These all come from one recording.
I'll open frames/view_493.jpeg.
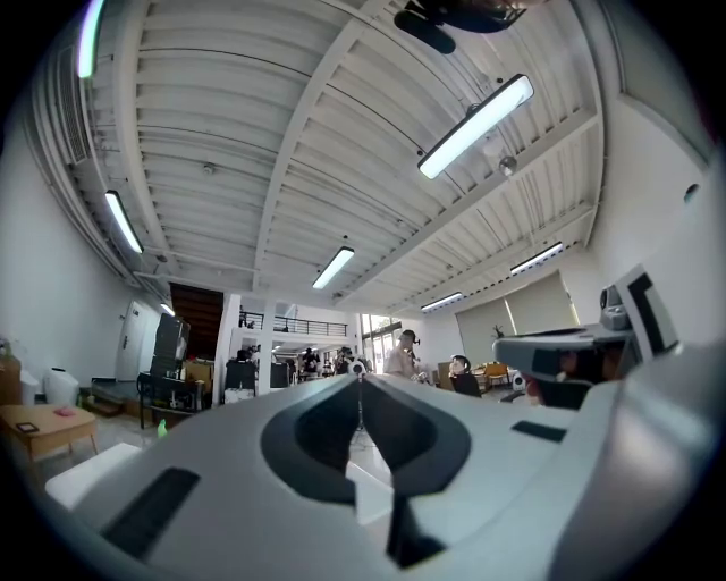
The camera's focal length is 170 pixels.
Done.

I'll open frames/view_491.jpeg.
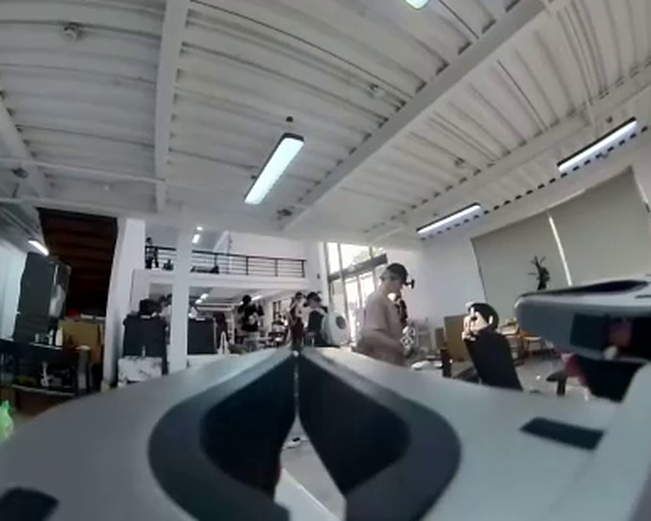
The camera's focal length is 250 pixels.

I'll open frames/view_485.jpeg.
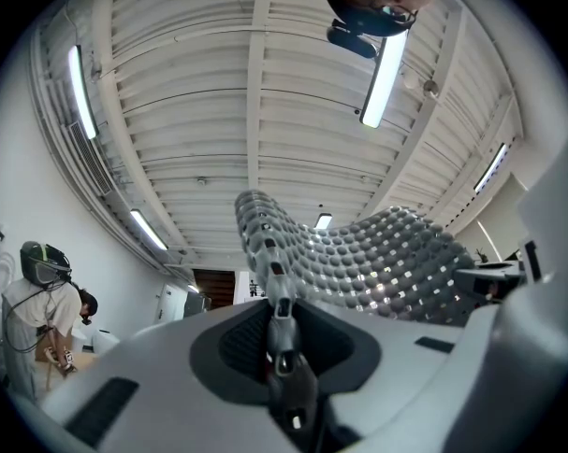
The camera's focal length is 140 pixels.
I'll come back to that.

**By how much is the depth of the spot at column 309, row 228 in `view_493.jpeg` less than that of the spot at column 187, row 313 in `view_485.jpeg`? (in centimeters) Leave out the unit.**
60

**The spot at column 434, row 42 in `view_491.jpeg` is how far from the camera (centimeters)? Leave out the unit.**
137

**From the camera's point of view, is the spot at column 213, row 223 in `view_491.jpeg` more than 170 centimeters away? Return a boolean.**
True

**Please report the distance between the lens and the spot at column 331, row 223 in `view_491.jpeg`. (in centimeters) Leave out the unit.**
447

